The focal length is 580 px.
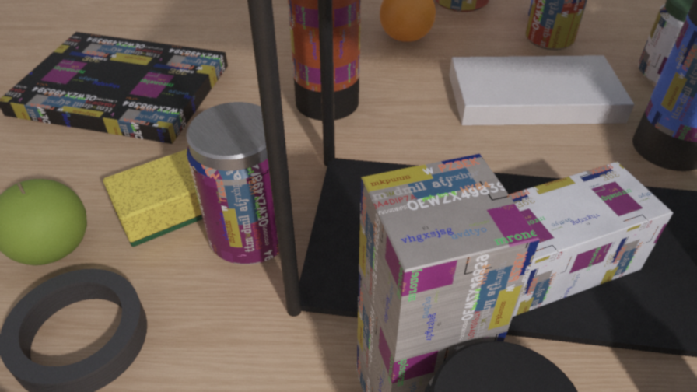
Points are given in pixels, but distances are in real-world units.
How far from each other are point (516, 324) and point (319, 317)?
0.524 ft

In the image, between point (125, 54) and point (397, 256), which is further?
point (125, 54)

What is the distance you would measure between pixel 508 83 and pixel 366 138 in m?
0.180

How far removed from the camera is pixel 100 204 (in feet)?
1.885

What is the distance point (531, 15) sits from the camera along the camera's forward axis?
0.774 metres

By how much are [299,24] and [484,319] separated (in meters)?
0.393

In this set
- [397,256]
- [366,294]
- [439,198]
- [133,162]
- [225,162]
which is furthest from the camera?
[133,162]

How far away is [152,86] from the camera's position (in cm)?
68.0

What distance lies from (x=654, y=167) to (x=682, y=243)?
11.4 centimetres

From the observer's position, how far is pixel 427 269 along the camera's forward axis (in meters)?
0.263

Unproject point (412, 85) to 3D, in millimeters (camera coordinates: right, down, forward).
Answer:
(79, -136, 721)

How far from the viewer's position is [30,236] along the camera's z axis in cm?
47.6

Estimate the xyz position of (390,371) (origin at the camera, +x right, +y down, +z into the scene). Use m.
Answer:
(0.024, 0.099, 0.328)

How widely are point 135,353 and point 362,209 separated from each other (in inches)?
9.88

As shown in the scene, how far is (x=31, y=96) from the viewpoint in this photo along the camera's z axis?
26.24 inches

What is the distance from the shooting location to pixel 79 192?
58.7 centimetres

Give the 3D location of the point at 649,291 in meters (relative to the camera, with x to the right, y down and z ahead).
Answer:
(0.255, 0.081, 0.493)

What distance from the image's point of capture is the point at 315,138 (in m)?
0.649

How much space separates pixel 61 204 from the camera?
0.492m

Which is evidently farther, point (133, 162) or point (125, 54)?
point (125, 54)

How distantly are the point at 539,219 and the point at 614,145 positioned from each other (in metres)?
0.249

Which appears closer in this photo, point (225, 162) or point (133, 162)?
point (225, 162)

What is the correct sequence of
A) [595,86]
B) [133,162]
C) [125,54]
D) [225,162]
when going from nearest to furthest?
[225,162], [133,162], [595,86], [125,54]
